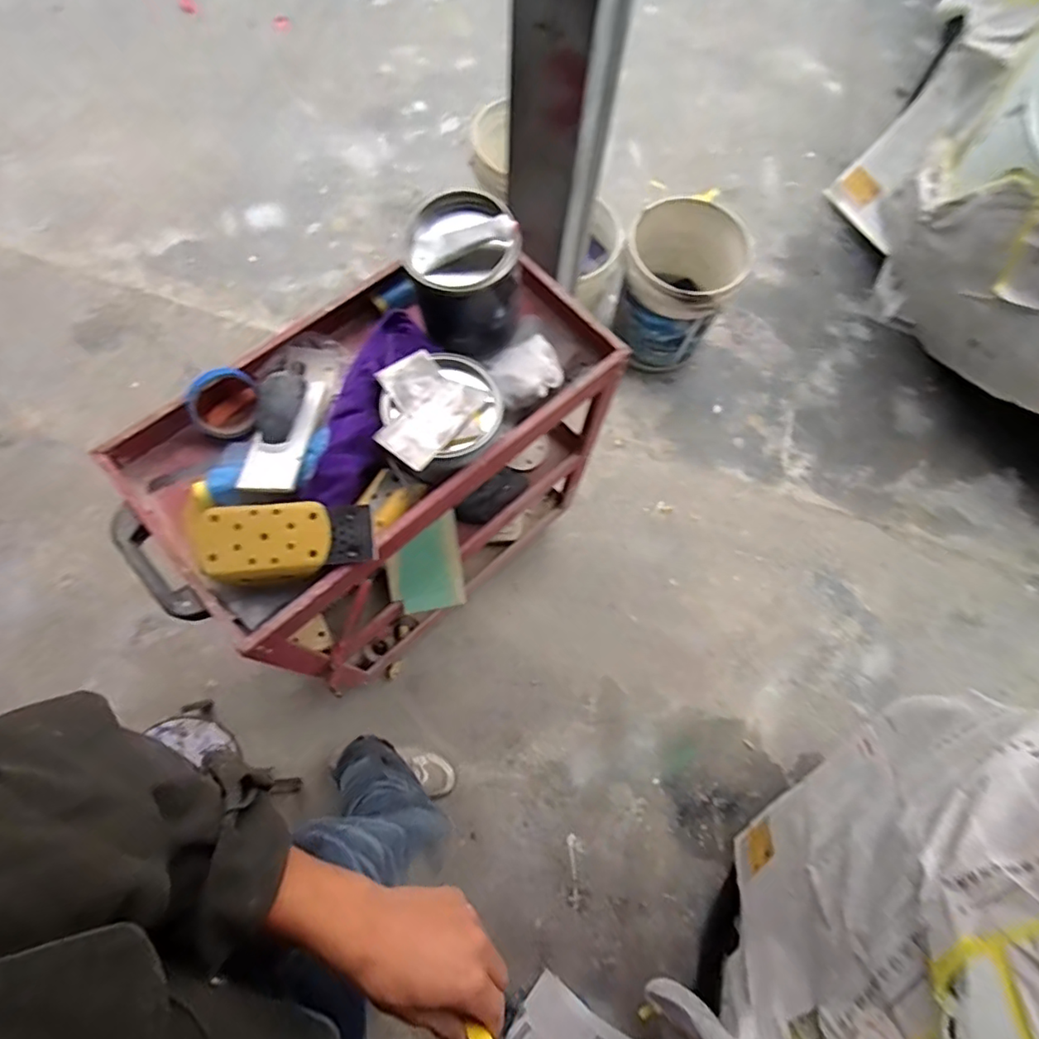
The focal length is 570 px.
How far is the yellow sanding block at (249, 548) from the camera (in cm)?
69.2
